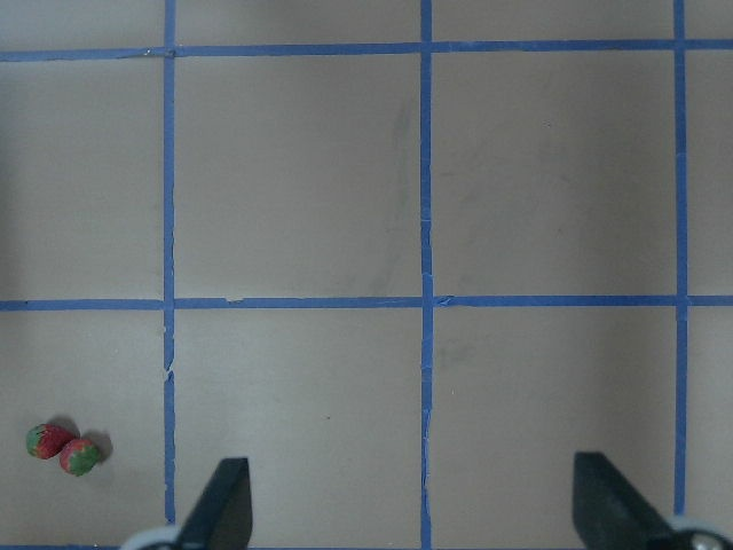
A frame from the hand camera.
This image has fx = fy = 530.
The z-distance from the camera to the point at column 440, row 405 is 496 millimeters.
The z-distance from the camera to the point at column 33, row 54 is 498 millimeters.
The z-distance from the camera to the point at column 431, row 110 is 492 millimeters.
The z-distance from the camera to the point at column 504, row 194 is 492 millimeters.
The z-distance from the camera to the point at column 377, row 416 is 497 millimeters.
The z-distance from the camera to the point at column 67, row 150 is 499 millimeters.
